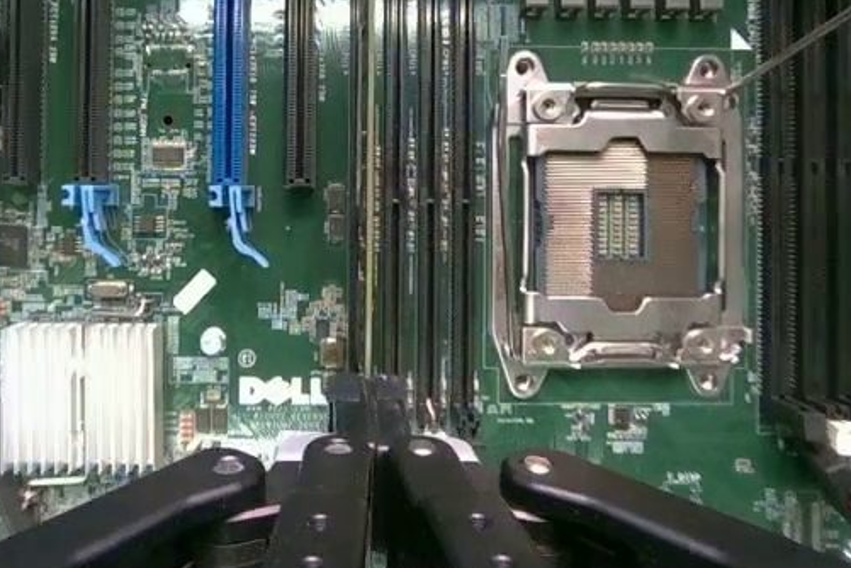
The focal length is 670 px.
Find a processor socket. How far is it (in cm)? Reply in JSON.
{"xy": [617, 235], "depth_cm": 20.0}
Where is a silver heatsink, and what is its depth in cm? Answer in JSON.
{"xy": [82, 385], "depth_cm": 19.0}
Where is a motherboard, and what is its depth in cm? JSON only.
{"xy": [379, 87], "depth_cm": 20.0}
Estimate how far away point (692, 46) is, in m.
0.203
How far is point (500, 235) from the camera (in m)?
0.199
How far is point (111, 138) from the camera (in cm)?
20.1
